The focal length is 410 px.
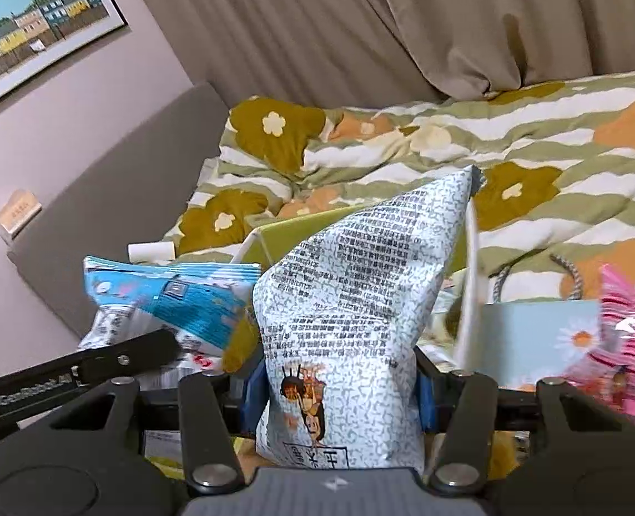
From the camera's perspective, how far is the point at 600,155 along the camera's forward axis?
0.705 meters

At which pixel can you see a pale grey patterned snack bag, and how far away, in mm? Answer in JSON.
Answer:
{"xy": [357, 304], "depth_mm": 112}

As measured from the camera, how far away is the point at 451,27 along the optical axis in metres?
1.109

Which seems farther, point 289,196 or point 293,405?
point 289,196

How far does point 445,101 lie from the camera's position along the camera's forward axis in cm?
128.4

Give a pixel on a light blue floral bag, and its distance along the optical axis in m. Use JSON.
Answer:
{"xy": [540, 338], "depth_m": 0.344}

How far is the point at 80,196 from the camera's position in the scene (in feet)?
3.678

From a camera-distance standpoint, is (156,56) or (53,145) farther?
(156,56)

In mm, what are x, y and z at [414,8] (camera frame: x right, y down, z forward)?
(286, -762, 1068)

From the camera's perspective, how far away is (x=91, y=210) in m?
1.144

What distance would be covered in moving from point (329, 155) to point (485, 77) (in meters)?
0.570

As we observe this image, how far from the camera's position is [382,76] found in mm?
1395

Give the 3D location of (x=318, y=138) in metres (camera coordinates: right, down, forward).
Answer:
(0.003, -0.362, 1.223)

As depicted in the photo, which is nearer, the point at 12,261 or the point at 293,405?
the point at 293,405

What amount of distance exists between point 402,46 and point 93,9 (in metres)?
1.171

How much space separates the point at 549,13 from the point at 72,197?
5.112 ft

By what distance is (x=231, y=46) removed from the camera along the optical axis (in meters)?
1.472

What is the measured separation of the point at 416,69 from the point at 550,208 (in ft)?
2.801

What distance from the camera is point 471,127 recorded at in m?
1.033

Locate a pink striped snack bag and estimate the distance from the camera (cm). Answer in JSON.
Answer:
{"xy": [634, 349], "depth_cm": 22.8}

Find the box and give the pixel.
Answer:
(296,232)
